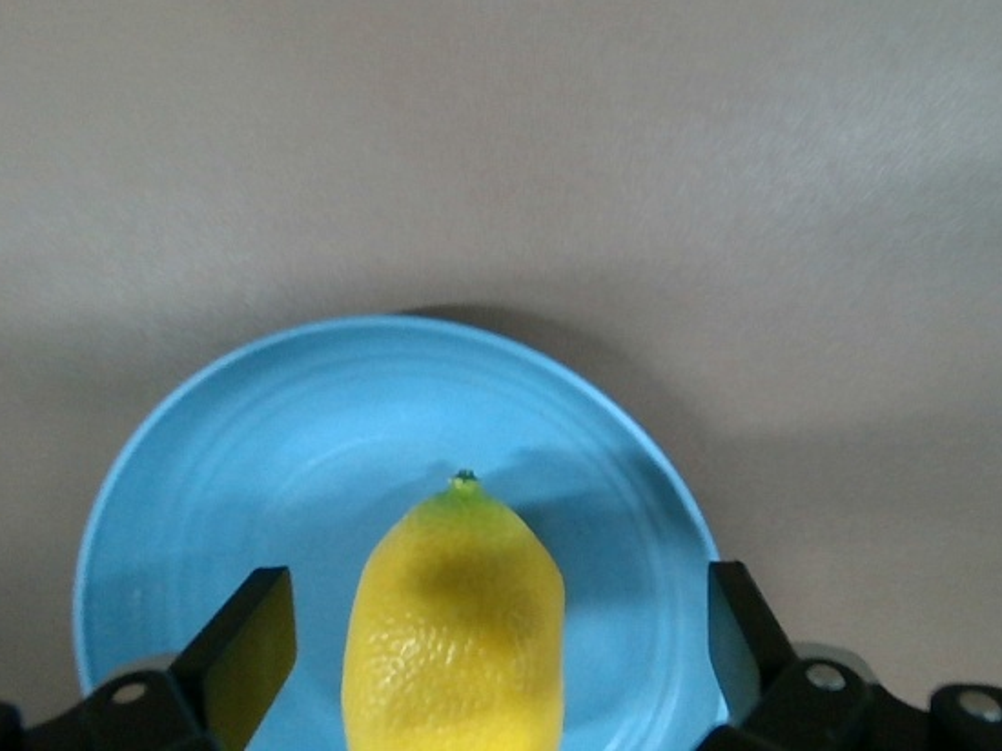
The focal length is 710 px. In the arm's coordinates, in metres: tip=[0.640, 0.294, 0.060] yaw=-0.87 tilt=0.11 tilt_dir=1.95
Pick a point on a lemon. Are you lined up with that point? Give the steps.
Lemon: pixel (454, 640)
Where the gripper would land: (518, 529)
Offset right in the picture ≈ -0.013 m
Offset up in the picture ≈ -0.019 m
Picture right, in the arm's axes = (cos(yaw), sin(yaw)) = (cos(-0.87), sin(-0.87)) = (0.645, -0.764)
Picture up, in the arm's axes = (-sin(yaw), cos(yaw)) = (0.764, 0.645)
Move = offset right × picture right + offset up × picture up = -0.013 × (0.645, -0.764) + (-0.019) × (0.764, 0.645) = (-0.023, -0.002) m
Target = tip + move = (0.640, 0.294) + (-0.023, -0.002) = (0.617, 0.292) m
Distance to move = √((-0.023)² + (-0.002)²) = 0.023 m
Lined up (within 0.02 m)? 0.023 ≥ 0.02, so no
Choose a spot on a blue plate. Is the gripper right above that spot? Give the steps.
Blue plate: pixel (303, 442)
Where the gripper would land: (518, 529)
Offset right in the picture ≈ -0.072 m
Offset up in the picture ≈ 0.016 m
Picture right, in the arm's axes = (cos(yaw), sin(yaw)) = (cos(-0.87), sin(-0.87)) = (0.645, -0.764)
Picture up, in the arm's axes = (-sin(yaw), cos(yaw)) = (0.764, 0.645)
Move = offset right × picture right + offset up × picture up = -0.072 × (0.645, -0.764) + 0.016 × (0.764, 0.645) = (-0.034, 0.065) m
Target = tip + move = (0.640, 0.294) + (-0.034, 0.065) = (0.606, 0.359) m
Distance to move = √((-0.034)² + 0.065²) = 0.073 m
Lined up (within 0.02 m)? 0.073 ≥ 0.02, so no
